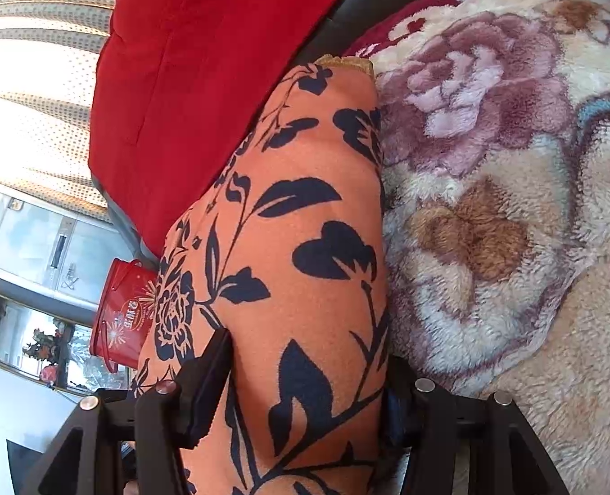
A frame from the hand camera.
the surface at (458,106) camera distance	11 centimetres
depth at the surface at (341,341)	8 centimetres
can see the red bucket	yep
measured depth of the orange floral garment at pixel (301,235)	10 centimetres
